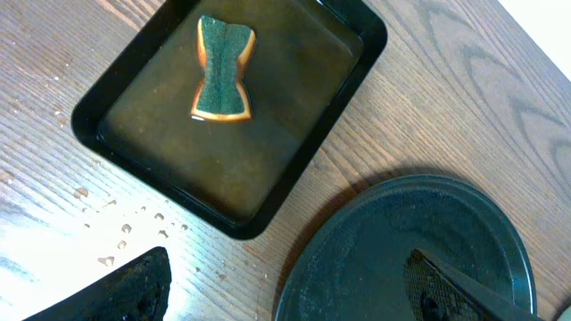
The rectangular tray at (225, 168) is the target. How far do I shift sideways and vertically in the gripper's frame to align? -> left by 6.3 centimeters / down by 6.4 centimeters
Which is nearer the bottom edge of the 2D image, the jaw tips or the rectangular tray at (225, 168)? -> the jaw tips
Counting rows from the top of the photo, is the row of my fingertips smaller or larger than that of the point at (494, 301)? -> smaller
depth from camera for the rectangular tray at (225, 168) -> 29.4 centimeters
